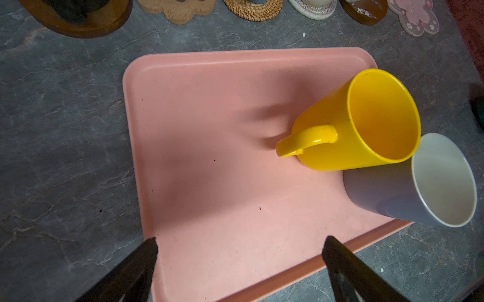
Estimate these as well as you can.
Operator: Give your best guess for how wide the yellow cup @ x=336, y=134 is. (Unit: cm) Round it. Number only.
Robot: 7
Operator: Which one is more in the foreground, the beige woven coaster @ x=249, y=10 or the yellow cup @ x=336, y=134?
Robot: yellow cup
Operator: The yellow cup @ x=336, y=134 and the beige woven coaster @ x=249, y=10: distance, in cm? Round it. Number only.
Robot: 22
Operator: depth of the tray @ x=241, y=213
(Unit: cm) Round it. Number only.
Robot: 20
